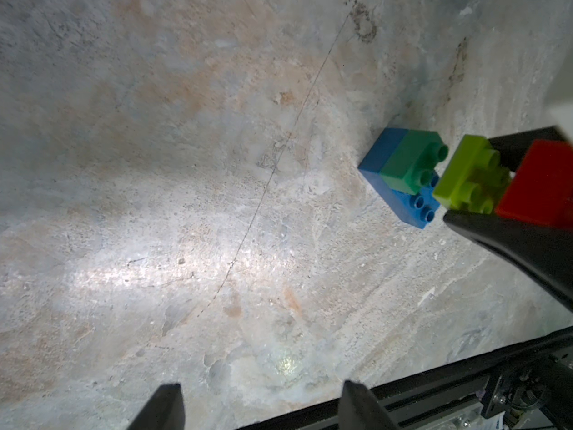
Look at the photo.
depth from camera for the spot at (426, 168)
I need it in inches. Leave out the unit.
7.3
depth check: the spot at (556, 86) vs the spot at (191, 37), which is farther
spot at (191, 37)
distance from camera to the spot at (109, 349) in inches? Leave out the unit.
6.2
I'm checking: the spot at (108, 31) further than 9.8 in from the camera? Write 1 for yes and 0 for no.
0
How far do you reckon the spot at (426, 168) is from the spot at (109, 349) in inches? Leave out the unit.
8.0
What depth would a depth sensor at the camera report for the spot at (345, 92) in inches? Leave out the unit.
7.4
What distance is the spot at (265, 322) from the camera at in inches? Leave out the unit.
8.1
